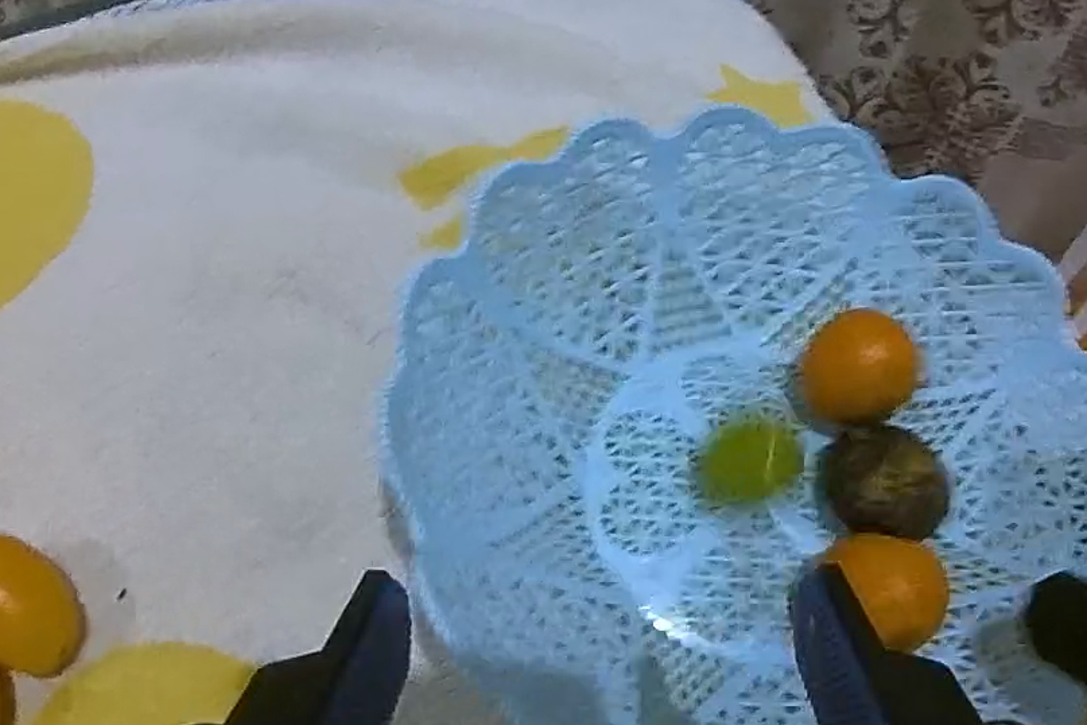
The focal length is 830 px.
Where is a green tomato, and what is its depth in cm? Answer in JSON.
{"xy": [748, 458], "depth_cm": 24.0}
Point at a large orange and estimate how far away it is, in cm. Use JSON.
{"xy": [897, 580], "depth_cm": 20.8}
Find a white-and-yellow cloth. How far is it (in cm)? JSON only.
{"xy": [74, 289], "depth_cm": 25.4}
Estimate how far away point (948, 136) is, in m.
0.54
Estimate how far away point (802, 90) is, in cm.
34.7
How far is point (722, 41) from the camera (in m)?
0.35
